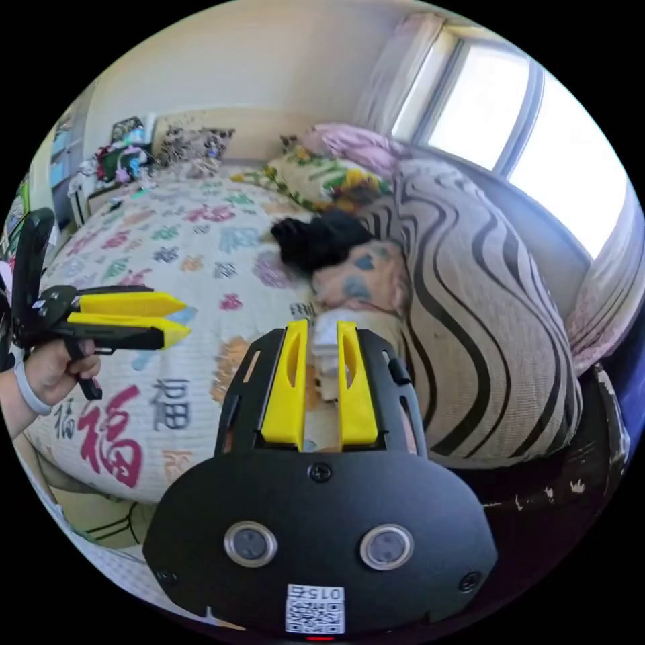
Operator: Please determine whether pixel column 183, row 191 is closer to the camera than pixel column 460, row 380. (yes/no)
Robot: No
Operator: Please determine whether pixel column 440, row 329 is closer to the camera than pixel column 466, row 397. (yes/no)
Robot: No
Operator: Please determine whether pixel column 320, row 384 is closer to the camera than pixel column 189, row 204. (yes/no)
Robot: Yes
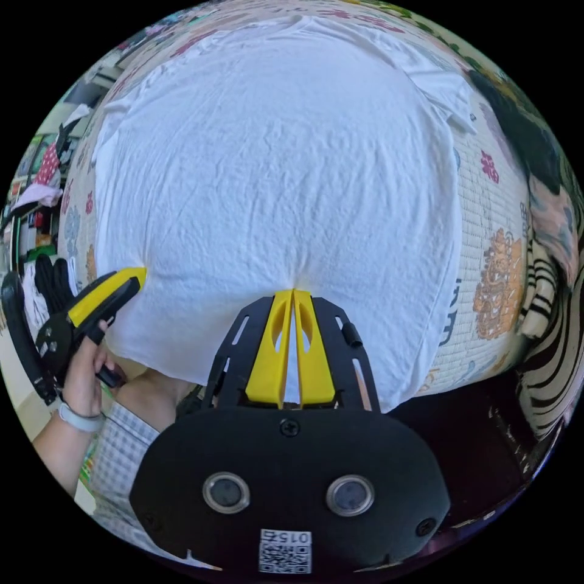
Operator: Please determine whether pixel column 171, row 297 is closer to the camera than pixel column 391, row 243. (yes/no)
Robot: No
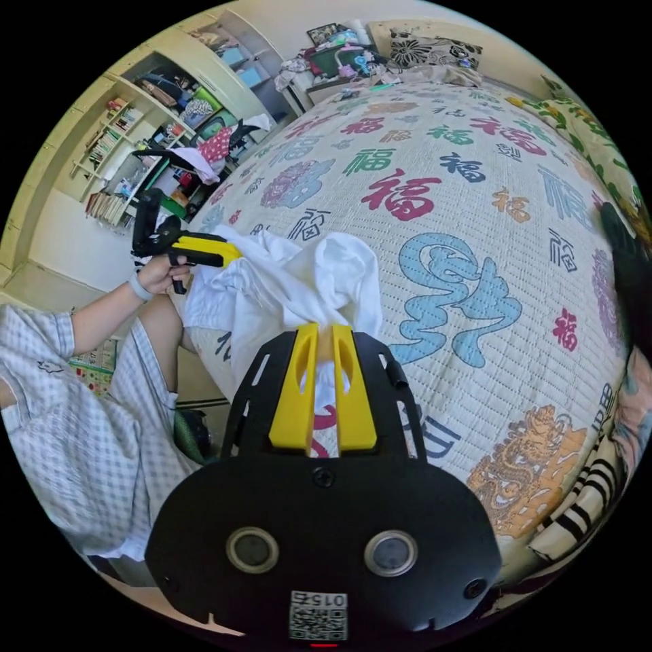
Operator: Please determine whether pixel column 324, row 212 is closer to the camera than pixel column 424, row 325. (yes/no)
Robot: No
